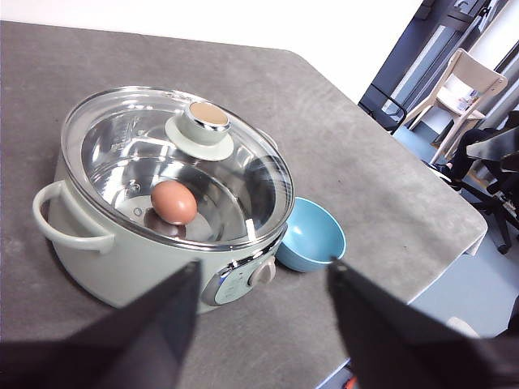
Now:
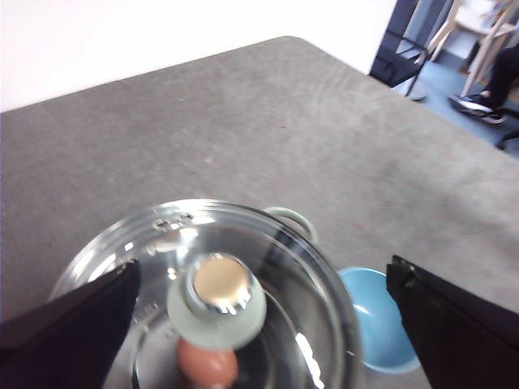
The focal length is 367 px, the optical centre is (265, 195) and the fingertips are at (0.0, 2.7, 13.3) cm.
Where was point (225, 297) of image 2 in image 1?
[208, 122]
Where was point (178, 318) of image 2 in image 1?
[172, 135]
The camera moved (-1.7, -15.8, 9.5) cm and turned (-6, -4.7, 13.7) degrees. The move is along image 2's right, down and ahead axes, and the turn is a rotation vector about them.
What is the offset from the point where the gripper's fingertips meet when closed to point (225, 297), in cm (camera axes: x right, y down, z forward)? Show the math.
Match in image 1: (208, 122)
Lens distortion: small
With the camera's turn undone = (208, 122) rotated by (6, 4.7, -13.7) degrees = (217, 95)
Parallax in y = 95 - 297 = -202 px
Pixels from centre = 95 - 195 = -100 px
Depth = (focal length * move down - pixels from centre * move ahead) / parallax = (367 * (-15.8) - (-100) * 9.5) / (-202) = (-5798.6 - (-950)) / (-202) = -4848.6 / (-202) = 24.0 cm
Right of the camera = (x - centre x) * depth / focal length = (225 - 265) * 24.0 / 367 = -2.6 cm
Down from the camera = (y - centre y) * depth / focal length = (297 - 195) * 24.0 / 367 = 6.7 cm
Offset = (right, down, depth) - fingertips = (-2.6, 6.7, 24.0) - (0.0, 2.7, 13.3) = (-2.6, 4.0, 10.7) cm
If I closed now, would that point be between the fingertips? no
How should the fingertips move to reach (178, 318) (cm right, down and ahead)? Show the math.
Match in image 1: (172, 135)
Lens distortion: small
With the camera's turn undone = (172, 135) rotated by (6, 4.7, -13.7) degrees = (186, 117)
Parallax in y = 117 - 318 = -201 px
Pixels from centre = 117 - 195 = -78 px
Depth = (focal length * move down - pixels from centre * move ahead) / parallax = (367 * (-15.8) - (-78) * 9.5) / (-201) = (-5798.6 - (-741)) / (-201) = -5057.6 / (-201) = 25.2 cm
Right of the camera = (x - centre x) * depth / focal length = (178 - 265) * 25.2 / 367 = -6.0 cm
Down from the camera = (y - centre y) * depth / focal length = (318 - 195) * 25.2 / 367 = 8.4 cm
Offset = (right, down, depth) - fingertips = (-6.0, 8.4, 25.2) - (0.0, 2.7, 13.3) = (-6.0, 5.7, 11.9) cm
If I closed now, would that point be between the fingertips? no
